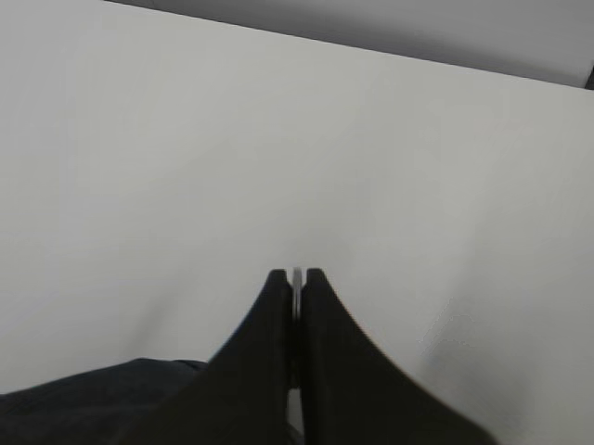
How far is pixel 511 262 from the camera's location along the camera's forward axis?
0.860 ft

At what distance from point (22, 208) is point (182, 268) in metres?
0.169

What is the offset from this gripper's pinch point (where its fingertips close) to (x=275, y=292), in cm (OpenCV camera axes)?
(-0.4, -0.6, -1.7)

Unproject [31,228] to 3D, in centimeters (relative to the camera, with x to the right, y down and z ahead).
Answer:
(-21.9, 1.9, 37.6)

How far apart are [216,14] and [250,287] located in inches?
11.93

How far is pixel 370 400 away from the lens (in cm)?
6.6

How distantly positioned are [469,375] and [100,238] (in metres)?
0.275

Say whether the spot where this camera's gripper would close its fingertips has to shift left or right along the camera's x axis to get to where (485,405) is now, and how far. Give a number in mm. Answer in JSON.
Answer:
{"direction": "right", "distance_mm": 97}

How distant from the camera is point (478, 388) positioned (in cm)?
24.1

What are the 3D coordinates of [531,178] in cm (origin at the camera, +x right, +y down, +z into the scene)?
(14.2, -1.7, 28.0)

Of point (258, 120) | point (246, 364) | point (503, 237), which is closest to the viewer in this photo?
point (246, 364)

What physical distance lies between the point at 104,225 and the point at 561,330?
317 millimetres

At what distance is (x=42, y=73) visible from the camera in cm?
45.3

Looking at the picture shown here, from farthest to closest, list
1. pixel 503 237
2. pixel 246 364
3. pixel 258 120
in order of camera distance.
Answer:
pixel 258 120, pixel 503 237, pixel 246 364

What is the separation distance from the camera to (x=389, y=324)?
0.870 ft

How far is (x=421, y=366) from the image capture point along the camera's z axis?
0.249m

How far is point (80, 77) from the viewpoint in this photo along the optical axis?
0.436 meters

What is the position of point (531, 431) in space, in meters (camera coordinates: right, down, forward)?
(0.114, 0.111, 0.225)

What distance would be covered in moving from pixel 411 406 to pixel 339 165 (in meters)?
0.263

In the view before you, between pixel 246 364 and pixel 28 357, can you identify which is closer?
pixel 246 364

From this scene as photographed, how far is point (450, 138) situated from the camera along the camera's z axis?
0.306 meters

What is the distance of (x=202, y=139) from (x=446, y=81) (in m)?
0.190

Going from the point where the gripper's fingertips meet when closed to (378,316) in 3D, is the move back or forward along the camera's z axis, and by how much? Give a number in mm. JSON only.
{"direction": "forward", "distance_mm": 148}

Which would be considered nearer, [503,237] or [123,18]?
[503,237]

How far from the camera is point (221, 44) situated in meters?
0.402

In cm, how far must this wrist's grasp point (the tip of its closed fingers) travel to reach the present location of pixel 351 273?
16.7
